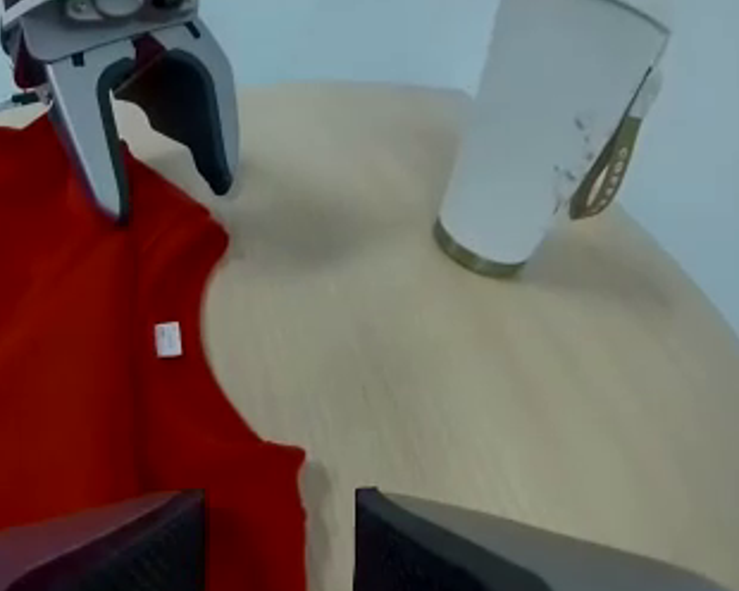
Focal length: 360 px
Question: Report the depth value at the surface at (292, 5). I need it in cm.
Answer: 55.7

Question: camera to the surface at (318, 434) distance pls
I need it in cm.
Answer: 14.3

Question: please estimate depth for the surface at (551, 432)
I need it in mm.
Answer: 170

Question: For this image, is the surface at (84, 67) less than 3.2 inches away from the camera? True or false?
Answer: False

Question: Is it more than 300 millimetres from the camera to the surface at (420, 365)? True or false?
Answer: False

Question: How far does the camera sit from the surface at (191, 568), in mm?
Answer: 73

